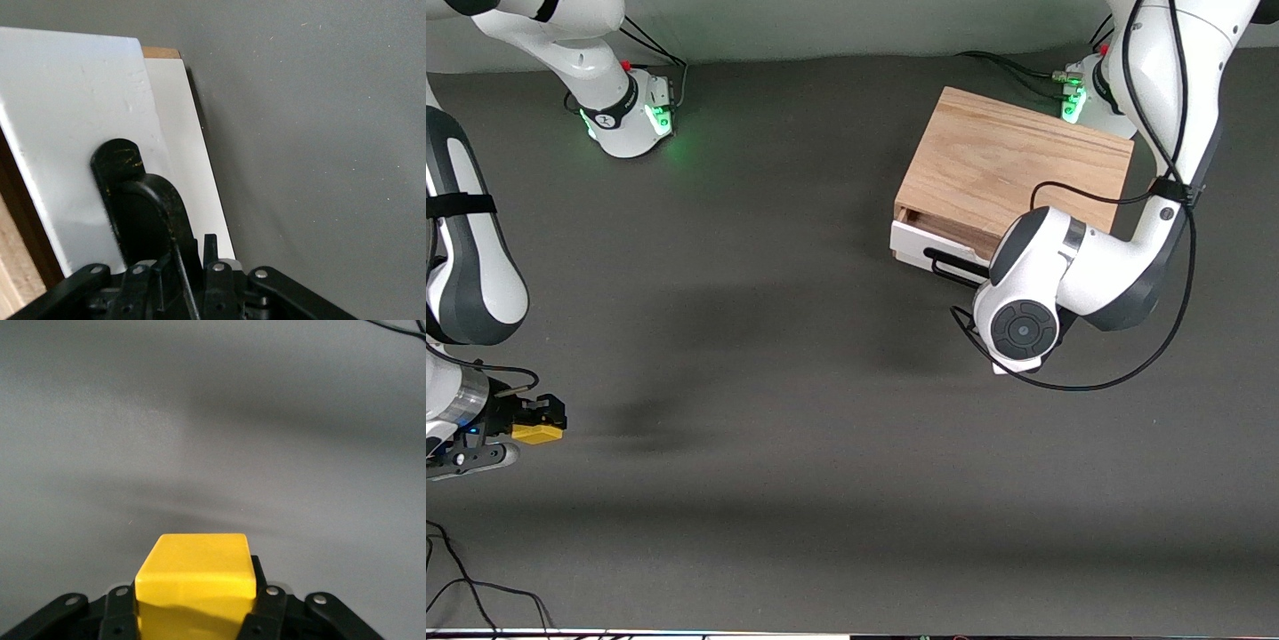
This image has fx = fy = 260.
1. Please tell me the depth of the spot at x=19, y=30 as seen from the camera. I need it in m.
0.112 m
2. How far apart are the spot at x=361, y=74 and the white panel at x=79, y=127 in real space, point to point? I need it in m.
0.211 m
3. Which is at a greater distance from the camera, the white panel at x=79, y=127 or the spot at x=316, y=20?
the spot at x=316, y=20
